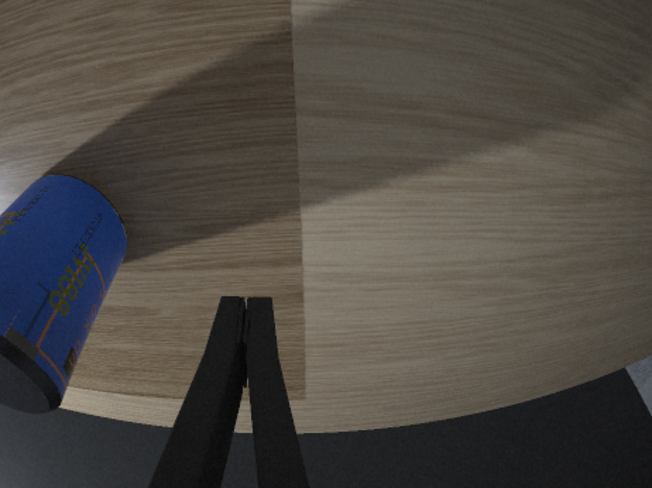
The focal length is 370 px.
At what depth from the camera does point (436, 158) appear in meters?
0.183

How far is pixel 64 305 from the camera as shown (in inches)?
4.76

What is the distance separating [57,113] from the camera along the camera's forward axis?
14.0cm

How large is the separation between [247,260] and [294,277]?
3.1 centimetres

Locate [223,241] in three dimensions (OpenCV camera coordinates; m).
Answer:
(-0.058, -0.001, 0.201)

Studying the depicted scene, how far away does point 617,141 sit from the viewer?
7.43 inches

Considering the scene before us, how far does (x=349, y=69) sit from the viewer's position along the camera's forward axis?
15.0 cm

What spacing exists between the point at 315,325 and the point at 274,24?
193 millimetres

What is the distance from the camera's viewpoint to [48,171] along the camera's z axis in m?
0.158

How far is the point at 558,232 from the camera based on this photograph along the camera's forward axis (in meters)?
0.229

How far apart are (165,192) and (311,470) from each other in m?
0.546

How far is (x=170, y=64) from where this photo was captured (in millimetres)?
137

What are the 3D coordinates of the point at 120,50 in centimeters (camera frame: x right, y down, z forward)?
(-9.1, -8.7, 12.8)
